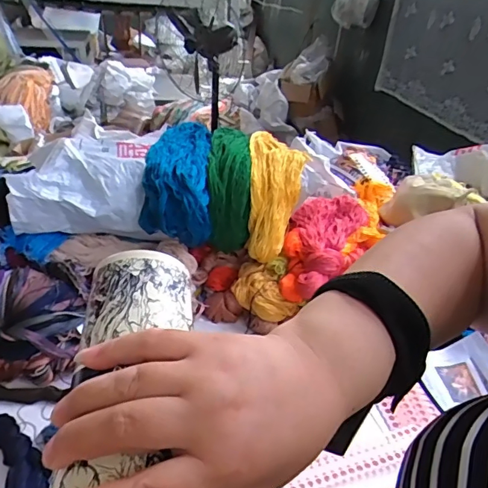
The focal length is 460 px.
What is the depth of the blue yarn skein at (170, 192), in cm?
112.2
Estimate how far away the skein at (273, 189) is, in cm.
116.5
